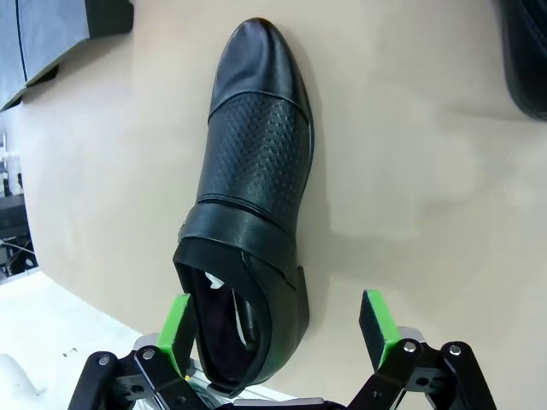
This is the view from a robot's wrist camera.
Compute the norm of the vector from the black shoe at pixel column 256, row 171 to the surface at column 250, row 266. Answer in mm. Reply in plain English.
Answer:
As the crow flies, the black shoe at pixel column 256, row 171 to the surface at column 250, row 266 is 60 mm.
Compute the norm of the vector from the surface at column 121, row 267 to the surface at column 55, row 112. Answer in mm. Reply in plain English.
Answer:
As the crow flies, the surface at column 121, row 267 to the surface at column 55, row 112 is 295 mm.
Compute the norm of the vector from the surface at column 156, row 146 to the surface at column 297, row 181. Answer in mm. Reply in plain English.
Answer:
As the crow flies, the surface at column 156, row 146 to the surface at column 297, row 181 is 176 mm.
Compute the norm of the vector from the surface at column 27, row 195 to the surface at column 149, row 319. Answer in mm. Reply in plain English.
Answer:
As the crow flies, the surface at column 27, row 195 to the surface at column 149, row 319 is 462 mm.
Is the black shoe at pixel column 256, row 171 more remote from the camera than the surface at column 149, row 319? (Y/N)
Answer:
N
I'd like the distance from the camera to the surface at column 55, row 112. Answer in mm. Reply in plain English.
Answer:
In this image, the depth of the surface at column 55, row 112 is roughly 414 mm.
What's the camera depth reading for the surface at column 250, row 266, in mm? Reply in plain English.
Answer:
The surface at column 250, row 266 is at a depth of 183 mm.
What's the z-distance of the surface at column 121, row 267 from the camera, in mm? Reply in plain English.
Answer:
The surface at column 121, row 267 lies at roughly 388 mm from the camera.
